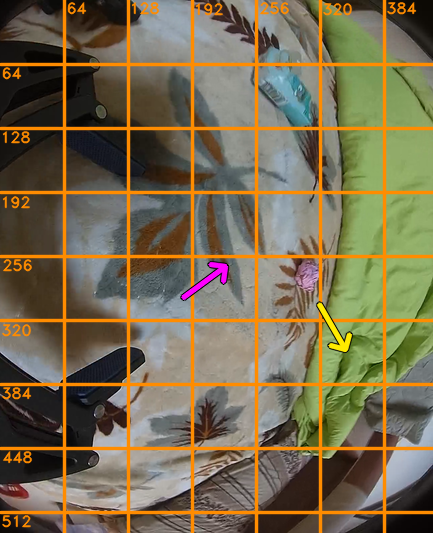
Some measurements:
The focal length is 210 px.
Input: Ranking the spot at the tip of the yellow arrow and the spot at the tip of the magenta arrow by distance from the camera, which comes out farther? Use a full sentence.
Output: Depth comparison of the spot at the tip of the yellow arrow and the spot at the tip of the magenta arrow: the farther is the spot at the tip of the yellow arrow.
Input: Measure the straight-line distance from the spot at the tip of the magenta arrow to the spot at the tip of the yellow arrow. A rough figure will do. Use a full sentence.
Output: The spot at the tip of the yellow arrow lies at a distance from the spot at the tip of the magenta arrow of about 41 cm.
